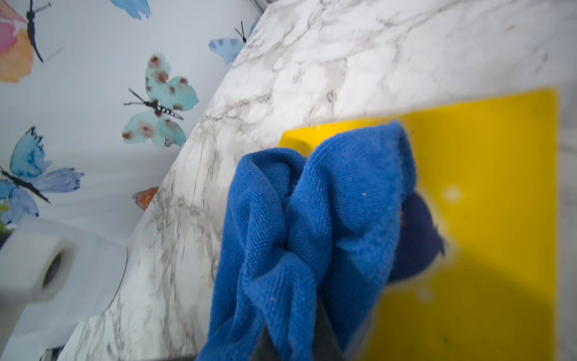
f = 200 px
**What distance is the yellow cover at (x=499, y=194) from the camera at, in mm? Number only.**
72

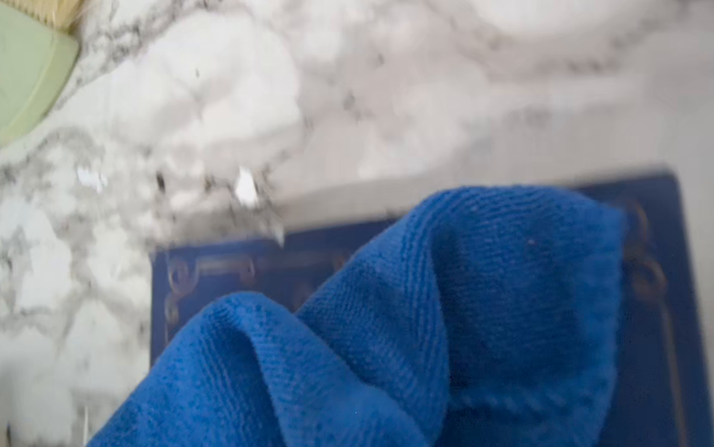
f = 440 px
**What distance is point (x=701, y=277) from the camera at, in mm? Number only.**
89

